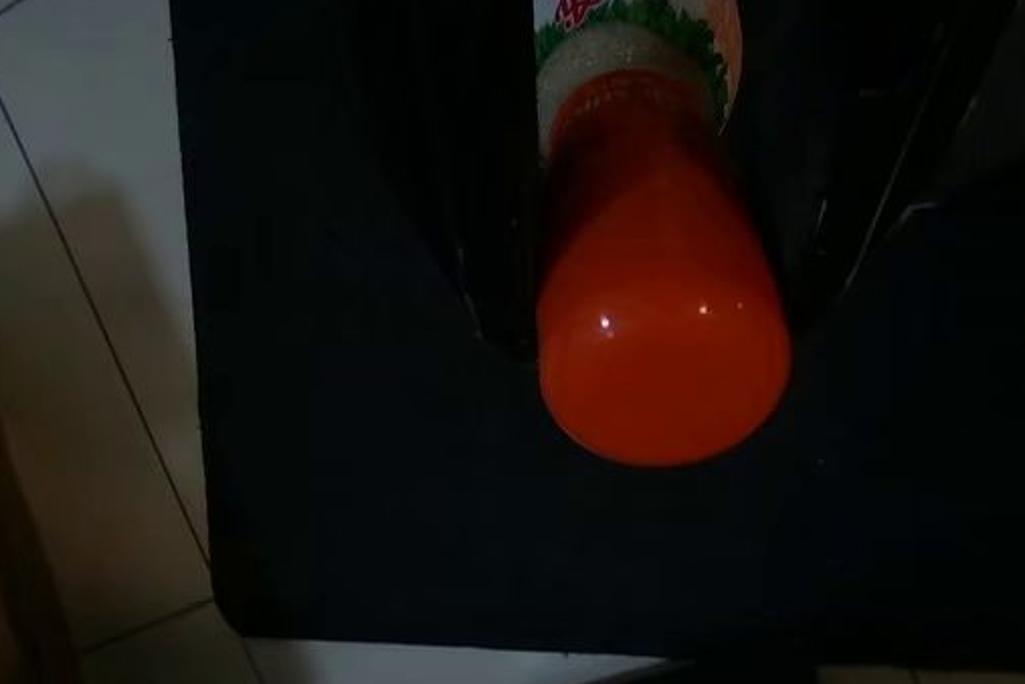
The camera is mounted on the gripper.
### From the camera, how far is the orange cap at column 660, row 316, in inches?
2.8 in

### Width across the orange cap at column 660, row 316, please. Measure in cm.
2.1 cm

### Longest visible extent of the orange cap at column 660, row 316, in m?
0.046 m

